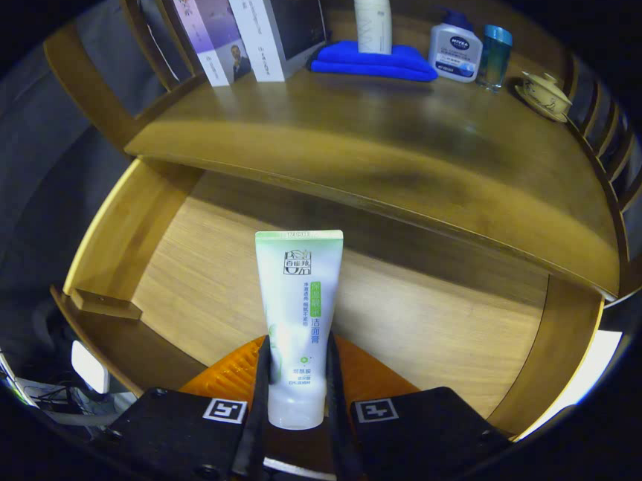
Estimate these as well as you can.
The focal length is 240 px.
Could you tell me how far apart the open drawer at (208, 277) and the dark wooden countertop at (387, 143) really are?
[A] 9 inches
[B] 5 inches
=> A
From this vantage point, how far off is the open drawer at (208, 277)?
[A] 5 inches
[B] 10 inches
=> B
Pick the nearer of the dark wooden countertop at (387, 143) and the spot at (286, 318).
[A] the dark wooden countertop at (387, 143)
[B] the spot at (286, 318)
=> B
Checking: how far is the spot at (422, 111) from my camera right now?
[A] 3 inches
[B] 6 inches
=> B
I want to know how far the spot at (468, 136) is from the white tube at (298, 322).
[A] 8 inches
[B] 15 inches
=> A
